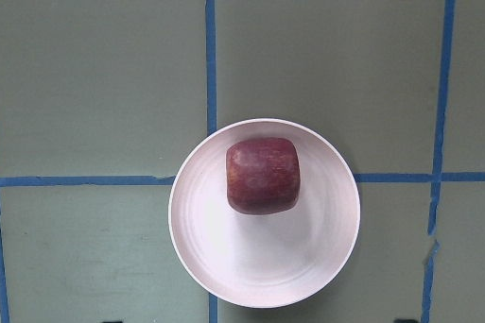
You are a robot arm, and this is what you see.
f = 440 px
**If someone assumed the apple was exactly as large as the plate near (262, 262), would they overestimate or underestimate the size of the apple?**
overestimate

**Is it a mistake to try to cover the apple with a cloth cut exactly to the outline of the plate near (262, 262)?**
no

